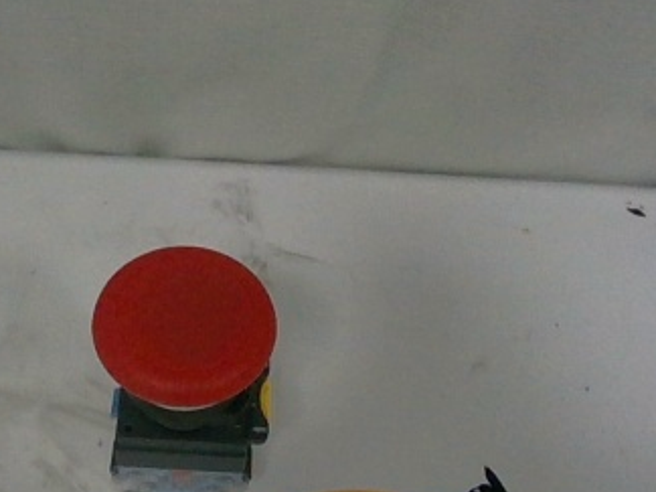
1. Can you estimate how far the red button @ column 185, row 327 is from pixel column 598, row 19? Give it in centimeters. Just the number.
14.1
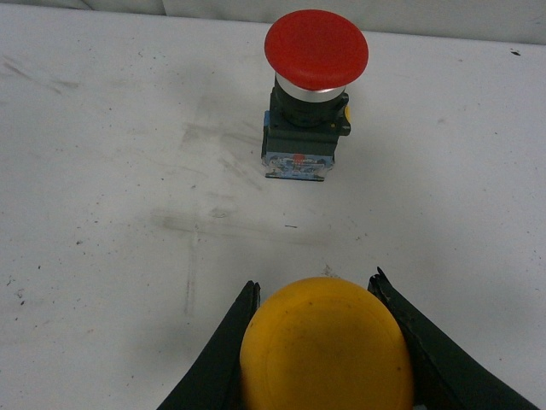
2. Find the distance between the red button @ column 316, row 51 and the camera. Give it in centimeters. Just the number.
12.0
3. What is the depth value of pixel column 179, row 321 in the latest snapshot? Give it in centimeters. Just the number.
14.9
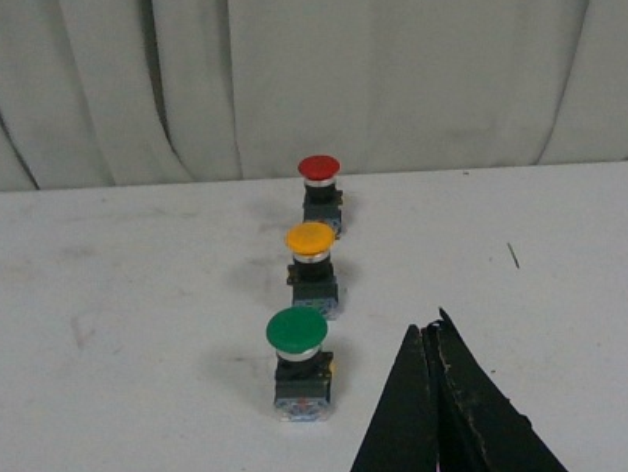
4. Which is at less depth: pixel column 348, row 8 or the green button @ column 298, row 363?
green button @ column 298, row 363
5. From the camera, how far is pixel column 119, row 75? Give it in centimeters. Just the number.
59.4
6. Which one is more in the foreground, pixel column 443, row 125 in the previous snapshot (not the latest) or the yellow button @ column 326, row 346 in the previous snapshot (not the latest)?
yellow button @ column 326, row 346 in the previous snapshot (not the latest)
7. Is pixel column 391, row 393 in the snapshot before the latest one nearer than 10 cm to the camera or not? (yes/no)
yes
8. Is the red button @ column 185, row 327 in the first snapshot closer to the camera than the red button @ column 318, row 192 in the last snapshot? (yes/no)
yes
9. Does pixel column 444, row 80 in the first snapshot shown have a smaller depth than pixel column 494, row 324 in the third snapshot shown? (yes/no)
yes
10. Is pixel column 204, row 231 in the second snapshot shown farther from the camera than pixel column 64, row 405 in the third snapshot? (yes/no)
no
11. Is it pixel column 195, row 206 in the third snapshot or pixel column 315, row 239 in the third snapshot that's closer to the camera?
pixel column 315, row 239 in the third snapshot
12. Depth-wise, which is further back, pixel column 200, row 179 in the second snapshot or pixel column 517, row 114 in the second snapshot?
pixel column 517, row 114 in the second snapshot
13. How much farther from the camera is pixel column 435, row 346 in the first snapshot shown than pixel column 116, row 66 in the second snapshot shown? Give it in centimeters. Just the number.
4.6
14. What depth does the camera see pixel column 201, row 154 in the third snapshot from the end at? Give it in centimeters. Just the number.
27.7
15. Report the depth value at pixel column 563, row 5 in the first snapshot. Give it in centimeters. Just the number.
22.2
